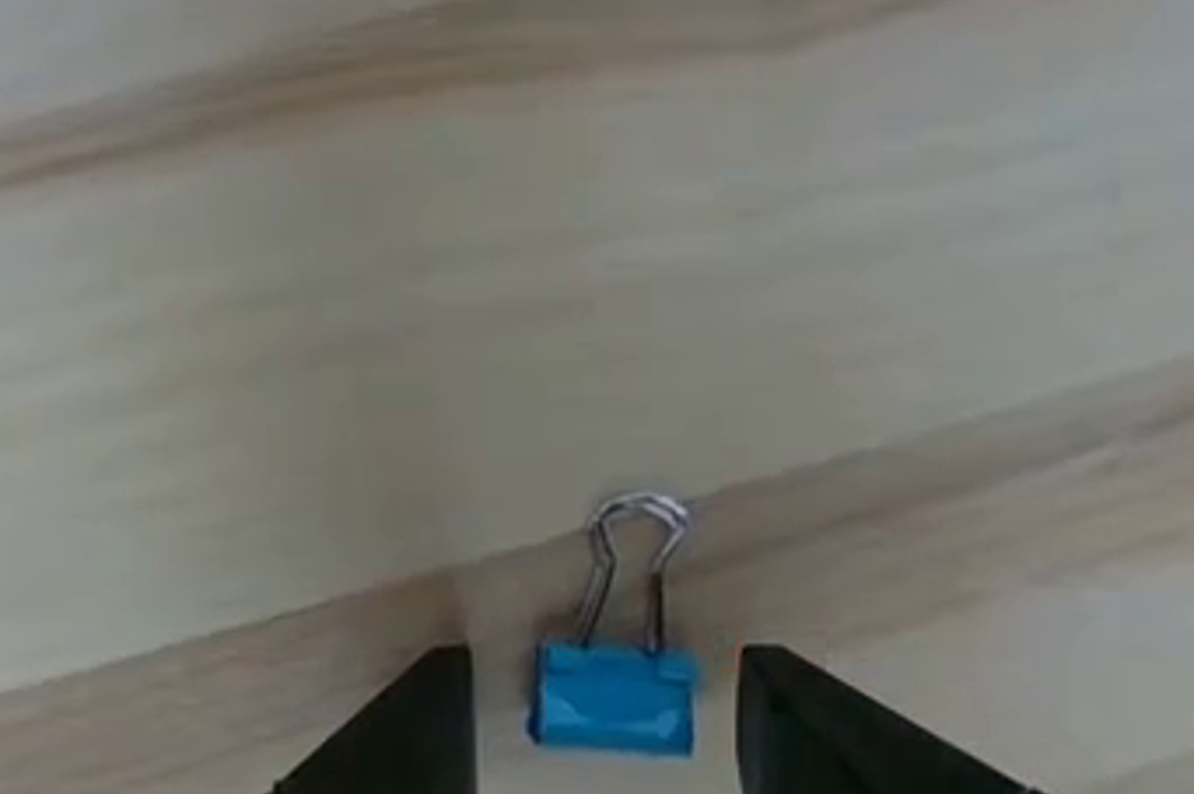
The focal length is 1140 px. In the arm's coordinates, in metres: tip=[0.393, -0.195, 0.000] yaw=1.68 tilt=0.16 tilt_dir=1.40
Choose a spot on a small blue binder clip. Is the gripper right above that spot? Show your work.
Small blue binder clip: pixel (618, 697)
Spot straight below the gripper: (603, 685)
Gap right in the image ≈ 0.001 m
Gap up in the image ≈ 0.001 m
Image right, in the arm's axes = (cos(yaw), sin(yaw)) = (cos(1.68), sin(1.68)) = (-0.109, 0.994)
Image up, in the arm's axes = (-sin(yaw), cos(yaw)) = (-0.994, -0.109)
Move = gap right · image right + gap up · image up = 0.001 · (-0.109, 0.994) + 0.001 · (-0.994, -0.109) = (-0.001, 0.001) m
Goal = tip + move = (0.393, -0.195) + (-0.001, 0.001) = (0.392, -0.194) m
Distance to move = √((-0.001)² + 0.001²) = 0.001 m
Lined up (within 0.02 m)? 0.001 < 0.02, so yes
